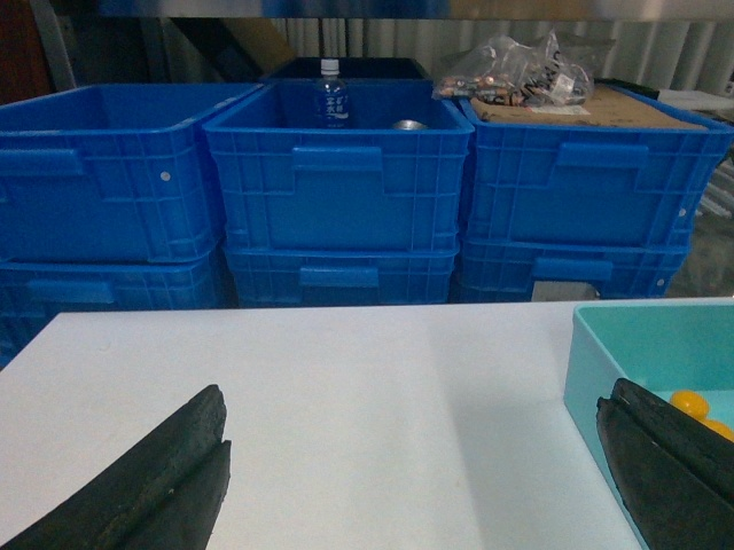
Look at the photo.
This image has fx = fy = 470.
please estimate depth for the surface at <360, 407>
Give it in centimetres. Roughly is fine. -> 44 centimetres
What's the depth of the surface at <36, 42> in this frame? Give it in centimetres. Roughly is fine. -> 84 centimetres
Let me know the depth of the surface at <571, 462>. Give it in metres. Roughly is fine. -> 0.39 metres
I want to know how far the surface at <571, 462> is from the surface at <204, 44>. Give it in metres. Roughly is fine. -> 1.35 metres
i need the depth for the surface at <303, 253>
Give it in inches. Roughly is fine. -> 24 inches
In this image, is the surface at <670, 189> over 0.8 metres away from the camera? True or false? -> false
